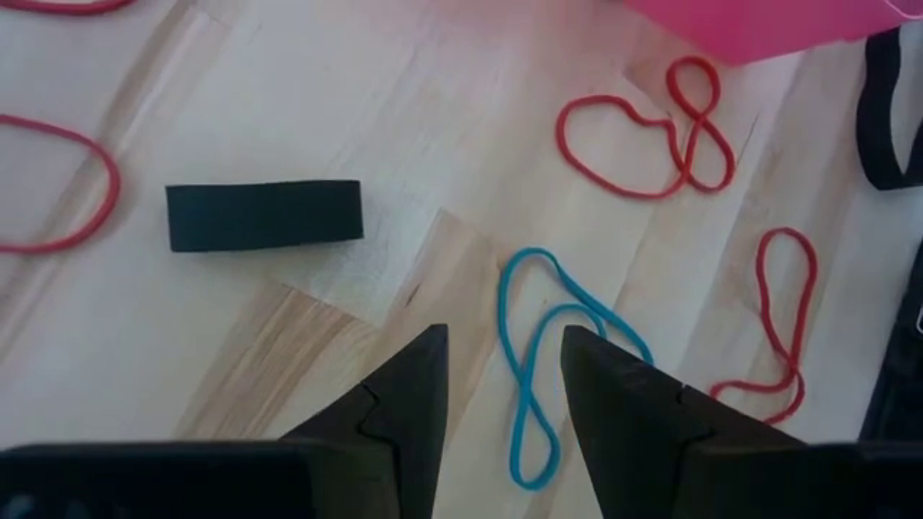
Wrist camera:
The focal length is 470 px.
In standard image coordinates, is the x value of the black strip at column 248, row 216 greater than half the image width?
no

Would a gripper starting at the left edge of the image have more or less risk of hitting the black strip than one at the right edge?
more

